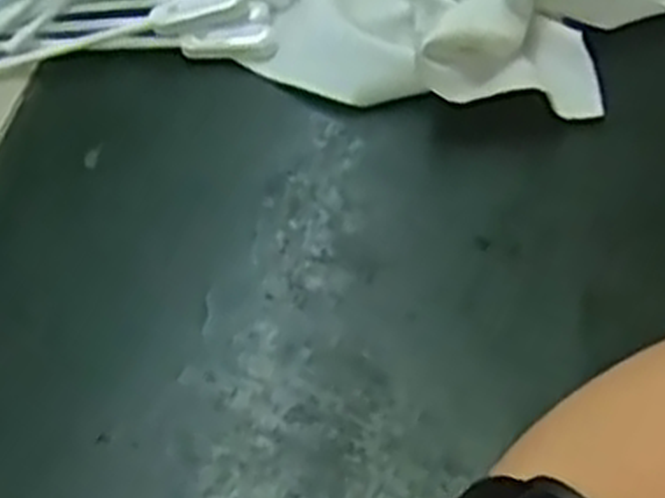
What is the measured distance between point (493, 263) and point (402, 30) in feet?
0.395

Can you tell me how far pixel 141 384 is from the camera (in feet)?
1.373

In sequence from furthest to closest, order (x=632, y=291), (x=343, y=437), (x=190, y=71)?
1. (x=190, y=71)
2. (x=632, y=291)
3. (x=343, y=437)

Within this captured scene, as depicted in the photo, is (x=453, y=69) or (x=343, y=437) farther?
(x=453, y=69)

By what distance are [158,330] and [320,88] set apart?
0.139 m

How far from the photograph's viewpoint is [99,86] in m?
0.514

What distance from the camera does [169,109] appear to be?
19.78 inches

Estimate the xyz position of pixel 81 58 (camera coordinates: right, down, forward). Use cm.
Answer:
(-11.9, -9.0, 52.9)

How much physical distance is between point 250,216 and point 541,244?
0.122 m

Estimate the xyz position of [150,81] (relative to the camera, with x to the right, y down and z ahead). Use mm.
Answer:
(-85, -78, 517)

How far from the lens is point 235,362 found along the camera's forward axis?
41.8cm

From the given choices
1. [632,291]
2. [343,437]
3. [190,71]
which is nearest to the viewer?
[343,437]

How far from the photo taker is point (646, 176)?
0.465 m

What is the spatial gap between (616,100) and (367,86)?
0.362 feet

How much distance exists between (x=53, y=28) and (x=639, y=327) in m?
0.304

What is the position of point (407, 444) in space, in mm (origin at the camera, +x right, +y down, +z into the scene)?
(27, 71, 395)

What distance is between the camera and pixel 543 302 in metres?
0.441

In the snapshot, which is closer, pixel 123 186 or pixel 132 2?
pixel 123 186

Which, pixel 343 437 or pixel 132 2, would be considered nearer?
pixel 343 437

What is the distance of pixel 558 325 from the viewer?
0.435 m

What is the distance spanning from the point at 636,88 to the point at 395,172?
0.383 ft

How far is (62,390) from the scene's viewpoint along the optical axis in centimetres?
41.8

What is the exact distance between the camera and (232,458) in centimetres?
39.6
